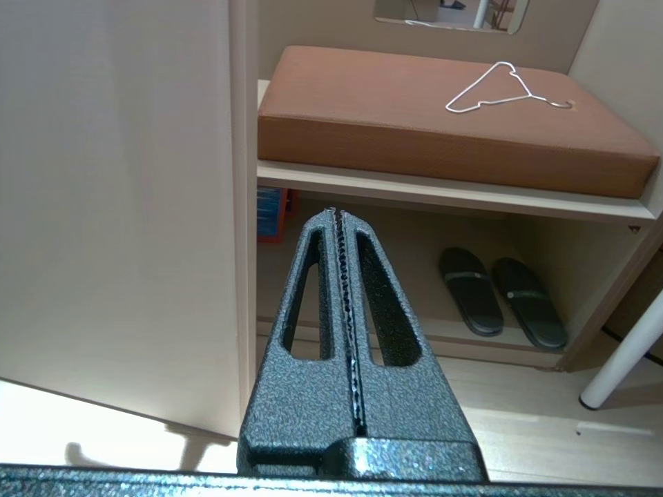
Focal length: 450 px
Input: Is pixel column 546, row 264 or is pixel column 231, row 167 the farther one from the camera?
Output: Pixel column 546, row 264.
Input: camera distance: pixel column 531, row 431 less than pixel column 4, row 147? Yes or no?
Output: No.
Input: Next: pixel column 545, row 377 or pixel column 222, row 239, which is closer to the camera?
Output: Pixel column 222, row 239.
Input: Check: pixel column 6, row 379 nearer than 10 in to camera? Yes or no?
Output: No.
Input: From pixel column 222, row 239, how far is pixel column 6, row 379?
Output: 26.2 in.
